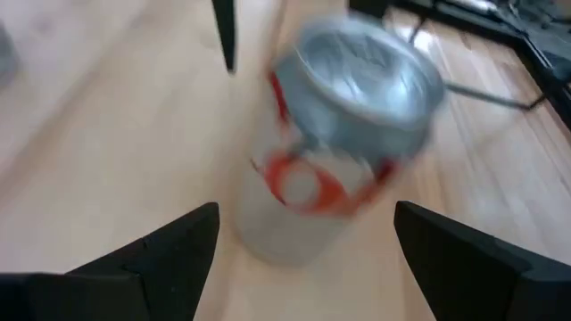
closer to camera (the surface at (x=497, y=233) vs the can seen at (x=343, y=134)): the can seen at (x=343, y=134)
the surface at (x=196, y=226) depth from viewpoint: 3.3 inches
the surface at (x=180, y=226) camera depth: 3.2 inches
